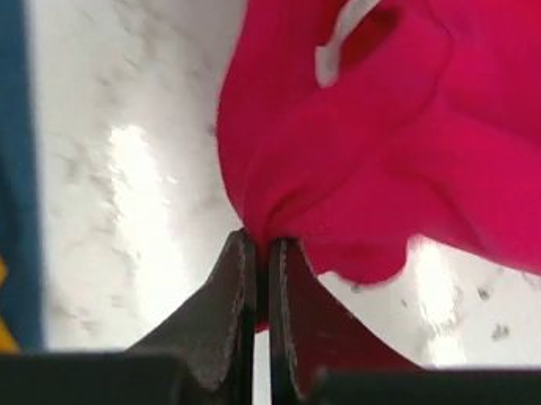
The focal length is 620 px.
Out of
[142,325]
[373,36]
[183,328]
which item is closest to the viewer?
[183,328]

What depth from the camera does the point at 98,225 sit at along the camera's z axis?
0.304 metres

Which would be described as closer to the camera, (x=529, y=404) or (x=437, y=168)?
(x=529, y=404)

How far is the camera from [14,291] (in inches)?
11.64

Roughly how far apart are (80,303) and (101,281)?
0.050ft

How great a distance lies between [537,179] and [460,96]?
51 mm

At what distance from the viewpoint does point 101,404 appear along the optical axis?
33 millimetres

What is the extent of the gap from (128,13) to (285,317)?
9.13 inches

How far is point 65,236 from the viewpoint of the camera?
304mm

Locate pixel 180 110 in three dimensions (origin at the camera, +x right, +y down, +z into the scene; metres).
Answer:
(-0.044, -0.045, 0.297)

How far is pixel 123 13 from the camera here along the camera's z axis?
28.5 cm

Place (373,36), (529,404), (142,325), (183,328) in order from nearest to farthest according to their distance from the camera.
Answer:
(529,404)
(183,328)
(373,36)
(142,325)

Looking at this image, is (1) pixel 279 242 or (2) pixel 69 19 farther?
(2) pixel 69 19

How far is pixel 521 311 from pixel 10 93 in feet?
0.936

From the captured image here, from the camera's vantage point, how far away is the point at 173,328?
0.088 metres

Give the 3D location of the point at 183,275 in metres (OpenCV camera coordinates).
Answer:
(-0.044, 0.037, 0.314)

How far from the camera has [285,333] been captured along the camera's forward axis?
86mm

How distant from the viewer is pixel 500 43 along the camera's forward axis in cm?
27.5

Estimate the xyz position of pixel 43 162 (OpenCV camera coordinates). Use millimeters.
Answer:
(-109, -19, 295)

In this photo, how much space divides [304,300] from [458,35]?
7.78 inches

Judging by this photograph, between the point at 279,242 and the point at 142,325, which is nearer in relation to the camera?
the point at 279,242

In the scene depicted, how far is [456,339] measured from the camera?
0.338m

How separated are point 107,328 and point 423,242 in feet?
0.551
